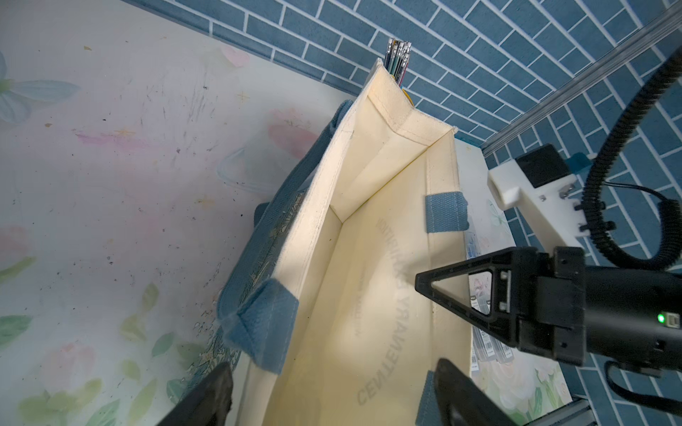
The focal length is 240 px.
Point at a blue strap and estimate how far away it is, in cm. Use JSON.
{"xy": [446, 205], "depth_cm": 24.2}
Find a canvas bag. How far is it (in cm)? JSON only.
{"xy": [356, 227], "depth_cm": 34.9}
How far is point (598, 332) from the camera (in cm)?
13.6
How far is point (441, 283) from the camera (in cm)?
20.8
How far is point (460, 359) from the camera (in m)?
0.178
